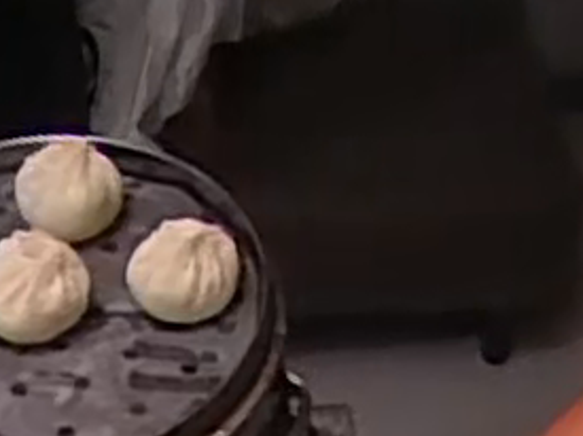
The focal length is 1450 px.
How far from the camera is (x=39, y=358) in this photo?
0.570m

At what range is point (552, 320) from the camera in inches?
76.50

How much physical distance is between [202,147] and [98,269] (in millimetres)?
1073

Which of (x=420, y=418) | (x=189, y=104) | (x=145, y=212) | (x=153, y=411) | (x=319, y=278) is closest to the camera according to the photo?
(x=153, y=411)

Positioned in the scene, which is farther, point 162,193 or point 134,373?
point 162,193

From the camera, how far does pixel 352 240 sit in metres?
1.811

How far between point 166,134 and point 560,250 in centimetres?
57.6

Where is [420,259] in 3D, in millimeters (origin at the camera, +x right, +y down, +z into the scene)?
(167, 54, 1873)

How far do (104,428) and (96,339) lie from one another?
45 millimetres

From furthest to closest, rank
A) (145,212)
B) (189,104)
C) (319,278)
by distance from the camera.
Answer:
(319,278), (189,104), (145,212)

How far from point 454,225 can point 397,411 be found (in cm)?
39.5

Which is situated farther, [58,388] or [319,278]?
[319,278]

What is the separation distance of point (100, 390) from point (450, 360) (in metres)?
1.561

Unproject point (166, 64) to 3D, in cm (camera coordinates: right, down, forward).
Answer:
(-14.3, -17.6, 167.9)

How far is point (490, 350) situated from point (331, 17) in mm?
511

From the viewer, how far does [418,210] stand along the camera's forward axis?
1.771 meters

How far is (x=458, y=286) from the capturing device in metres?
1.939

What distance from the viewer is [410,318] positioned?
1.979 m

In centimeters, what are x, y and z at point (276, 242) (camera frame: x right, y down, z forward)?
(-1.8, 3.0, 178.7)

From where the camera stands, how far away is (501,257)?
191.7 centimetres

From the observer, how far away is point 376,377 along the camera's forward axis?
6.748 ft

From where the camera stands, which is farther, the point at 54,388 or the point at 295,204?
the point at 295,204

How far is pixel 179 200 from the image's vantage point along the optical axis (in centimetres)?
64.7
